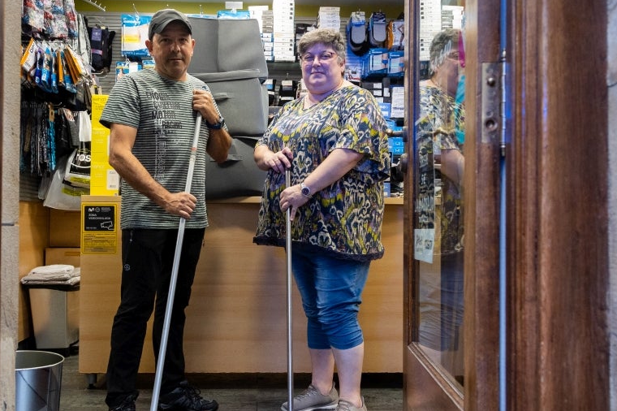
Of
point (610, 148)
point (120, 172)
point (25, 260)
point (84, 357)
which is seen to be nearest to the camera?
point (610, 148)

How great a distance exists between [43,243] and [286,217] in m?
2.82

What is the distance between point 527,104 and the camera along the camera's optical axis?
3.34ft

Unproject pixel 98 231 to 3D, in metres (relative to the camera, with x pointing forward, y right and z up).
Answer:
(2.90, -0.99, -0.12)

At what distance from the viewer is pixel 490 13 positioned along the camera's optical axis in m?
1.13

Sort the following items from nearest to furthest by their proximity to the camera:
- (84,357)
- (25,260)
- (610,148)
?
(610,148) < (84,357) < (25,260)

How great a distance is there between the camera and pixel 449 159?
1495 mm

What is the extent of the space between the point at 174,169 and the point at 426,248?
1.18m

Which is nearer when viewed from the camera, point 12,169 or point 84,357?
point 12,169

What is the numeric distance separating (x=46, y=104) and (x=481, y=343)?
3.81 metres

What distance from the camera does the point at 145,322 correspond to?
7.79 feet

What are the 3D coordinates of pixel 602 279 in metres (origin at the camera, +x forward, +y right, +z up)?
(0.99, 0.46, -0.12)

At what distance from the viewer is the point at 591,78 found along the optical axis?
1003mm

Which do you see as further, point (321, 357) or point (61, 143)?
point (61, 143)

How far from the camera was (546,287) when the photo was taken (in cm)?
99

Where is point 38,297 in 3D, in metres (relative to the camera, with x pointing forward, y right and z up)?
(3.85, -1.70, -0.58)

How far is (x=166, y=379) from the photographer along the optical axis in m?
2.61

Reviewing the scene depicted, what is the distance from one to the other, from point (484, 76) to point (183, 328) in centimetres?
199

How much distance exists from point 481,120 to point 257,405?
1972mm

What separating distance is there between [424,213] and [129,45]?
12.4 ft

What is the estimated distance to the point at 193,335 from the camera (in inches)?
114

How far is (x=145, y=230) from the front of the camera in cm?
239

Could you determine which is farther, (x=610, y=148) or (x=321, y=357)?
(x=321, y=357)
